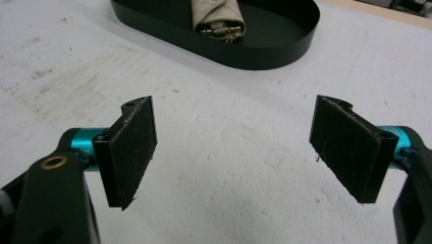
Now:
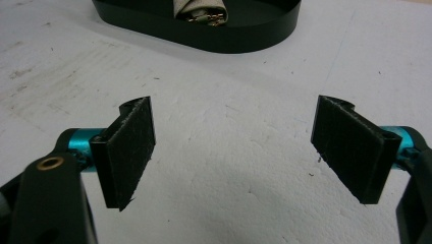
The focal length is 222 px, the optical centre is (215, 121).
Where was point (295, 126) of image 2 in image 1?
[306, 152]
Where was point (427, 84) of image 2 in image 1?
[428, 119]
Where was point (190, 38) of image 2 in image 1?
[208, 51]
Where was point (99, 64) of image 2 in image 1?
[118, 70]
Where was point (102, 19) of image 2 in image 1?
[119, 19]
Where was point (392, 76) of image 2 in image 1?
[397, 107]
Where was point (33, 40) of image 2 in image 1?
[50, 36]
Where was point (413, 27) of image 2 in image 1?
[420, 57]
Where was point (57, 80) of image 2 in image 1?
[78, 85]
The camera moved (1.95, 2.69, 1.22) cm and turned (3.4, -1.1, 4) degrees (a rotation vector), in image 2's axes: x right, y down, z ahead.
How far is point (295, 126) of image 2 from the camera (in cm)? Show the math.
In image 1: (306, 152)
Lens distortion: small
Without the rotation = (306, 152) rotated by (-3.4, 1.1, -4) degrees = (314, 159)
Shift in y = 159 - 126 = 33 px
Pixels from centre = 159 - 121 = 38 px
Depth = (focal length × move down - pixels from centre × move ahead) / shift = (222 × 2.69 - 38 × 1.22) / 33 = (597.18 - 46.36) / 33 = 550.82 / 33 = 16.7 cm
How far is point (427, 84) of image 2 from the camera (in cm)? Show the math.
In image 1: (428, 119)
Lens distortion: small
Without the rotation = (428, 119) rotated by (-3.4, 1.1, -4) degrees = (436, 117)
Shift in y = 117 - 84 = 33 px
Pixels from centre = 117 - 121 = -4 px
Depth = (focal length × move down - pixels from centre × move ahead) / shift = (222 × 2.69 - (-4) × 1.22) / 33 = (597.18 - (-4.88)) / 33 = 602.06 / 33 = 18.2 cm
